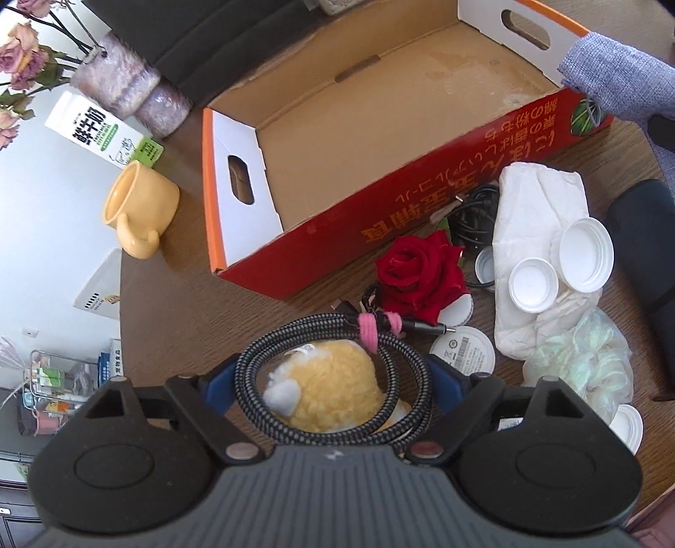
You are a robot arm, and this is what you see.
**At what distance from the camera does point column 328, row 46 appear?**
26.7 centimeters

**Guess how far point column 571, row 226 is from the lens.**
13.3 centimeters

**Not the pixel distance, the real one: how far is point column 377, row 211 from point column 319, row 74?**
22.9 centimeters

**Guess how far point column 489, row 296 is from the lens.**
17.9 centimeters

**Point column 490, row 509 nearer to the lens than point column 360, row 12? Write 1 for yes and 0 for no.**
1

